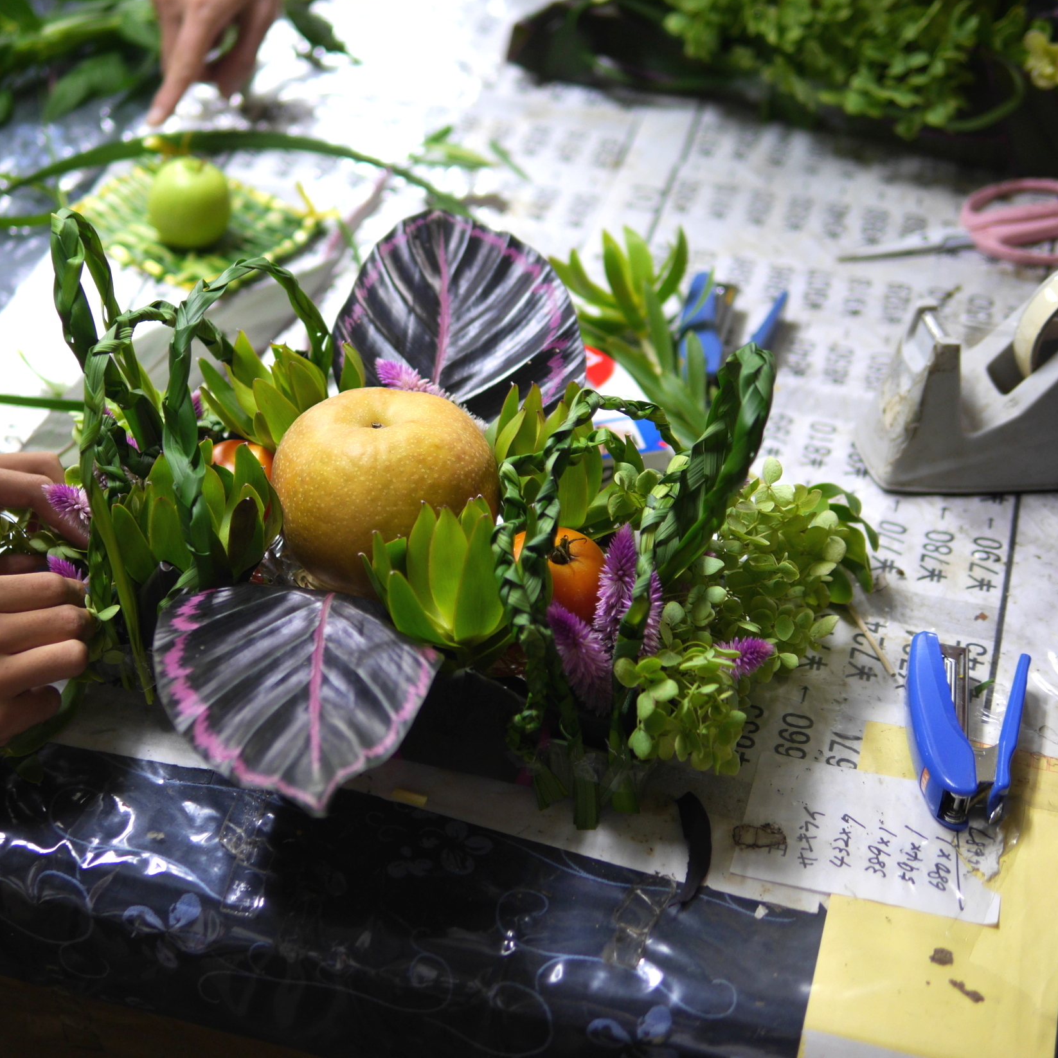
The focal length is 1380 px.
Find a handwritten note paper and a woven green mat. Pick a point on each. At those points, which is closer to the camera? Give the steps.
Handwritten note paper: pixel (863, 842), depth ≈ 53.5 cm
Woven green mat: pixel (192, 267), depth ≈ 85.3 cm
Depths: 53.5 < 85.3
Closer: handwritten note paper
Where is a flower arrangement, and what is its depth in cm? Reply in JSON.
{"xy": [454, 569], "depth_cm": 50.2}
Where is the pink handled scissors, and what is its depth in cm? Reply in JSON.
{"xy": [1006, 225], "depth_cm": 84.5}
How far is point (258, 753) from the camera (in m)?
0.454
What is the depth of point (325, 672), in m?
0.480
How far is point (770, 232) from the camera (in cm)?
87.5
